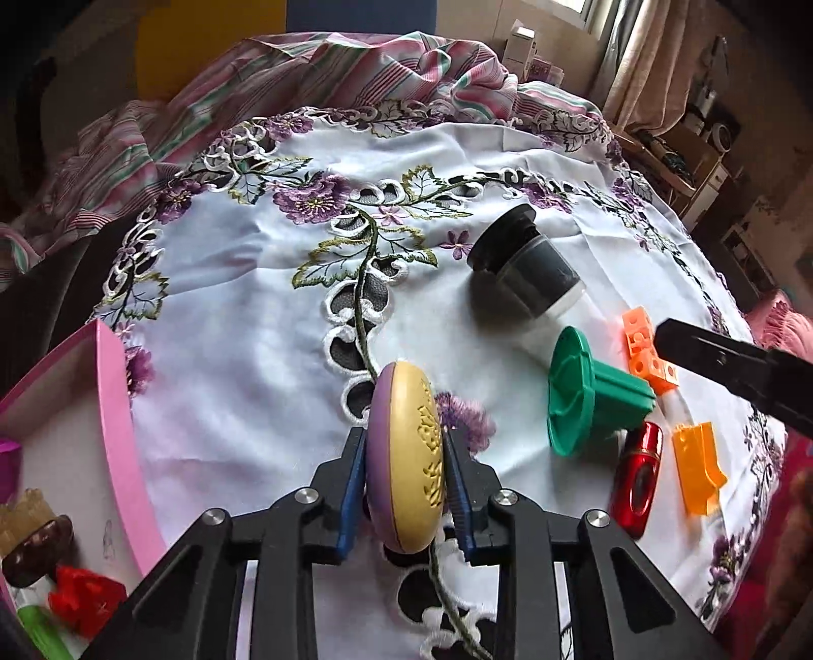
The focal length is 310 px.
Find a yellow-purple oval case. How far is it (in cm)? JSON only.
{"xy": [405, 450], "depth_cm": 9.6}
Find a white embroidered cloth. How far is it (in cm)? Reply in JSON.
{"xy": [235, 310], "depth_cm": 16.2}
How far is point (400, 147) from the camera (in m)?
0.280
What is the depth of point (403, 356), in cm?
16.3
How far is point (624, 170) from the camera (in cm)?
35.7
